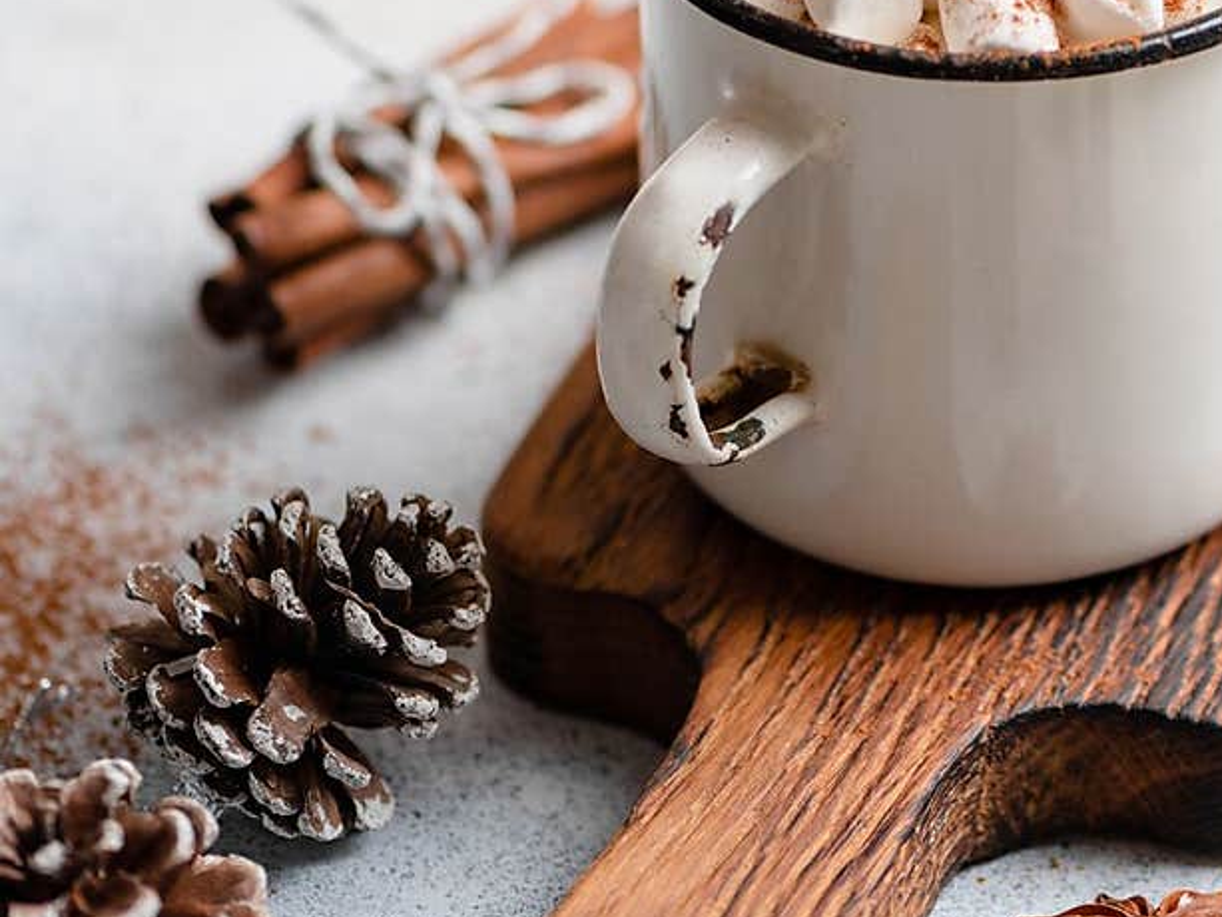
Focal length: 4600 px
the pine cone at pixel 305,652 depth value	55.0 centimeters.
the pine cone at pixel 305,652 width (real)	4.5 centimeters.
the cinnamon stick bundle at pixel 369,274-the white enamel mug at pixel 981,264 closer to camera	The white enamel mug.
